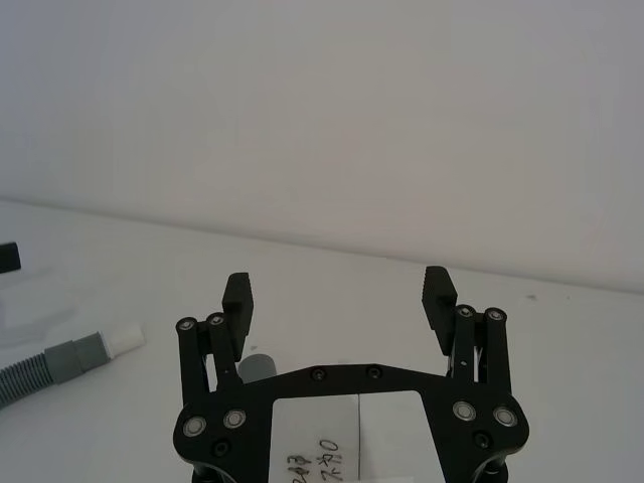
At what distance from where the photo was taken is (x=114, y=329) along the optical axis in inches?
14.24

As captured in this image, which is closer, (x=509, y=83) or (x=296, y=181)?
(x=509, y=83)

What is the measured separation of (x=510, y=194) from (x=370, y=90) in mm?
179

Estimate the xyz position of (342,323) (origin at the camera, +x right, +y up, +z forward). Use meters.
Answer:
(0.018, -0.079, 0.383)

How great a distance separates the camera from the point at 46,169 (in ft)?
1.64

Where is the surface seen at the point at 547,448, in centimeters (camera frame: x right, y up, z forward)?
(16.2, -15.0, 28.3)

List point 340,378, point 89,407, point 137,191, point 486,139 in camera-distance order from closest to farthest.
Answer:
1. point 340,378
2. point 89,407
3. point 486,139
4. point 137,191

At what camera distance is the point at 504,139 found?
38.2cm

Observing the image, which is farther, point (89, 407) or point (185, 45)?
point (185, 45)

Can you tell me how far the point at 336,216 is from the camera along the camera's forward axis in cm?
46.0

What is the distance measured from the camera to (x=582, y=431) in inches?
11.66

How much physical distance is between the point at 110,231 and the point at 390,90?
1.237 ft

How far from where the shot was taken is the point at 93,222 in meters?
0.51

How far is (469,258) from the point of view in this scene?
0.45 meters

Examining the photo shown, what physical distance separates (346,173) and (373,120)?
0.06 meters

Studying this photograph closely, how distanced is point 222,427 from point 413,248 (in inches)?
14.91

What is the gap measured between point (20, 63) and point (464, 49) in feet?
1.55

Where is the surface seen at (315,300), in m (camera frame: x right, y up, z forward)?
(-0.009, -0.061, 0.409)

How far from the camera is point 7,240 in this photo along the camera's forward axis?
467 mm

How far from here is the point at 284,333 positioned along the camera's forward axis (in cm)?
37.0

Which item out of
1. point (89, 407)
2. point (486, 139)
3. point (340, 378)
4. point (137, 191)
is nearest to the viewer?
point (340, 378)

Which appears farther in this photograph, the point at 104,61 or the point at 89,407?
the point at 104,61

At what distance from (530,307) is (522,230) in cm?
8.1
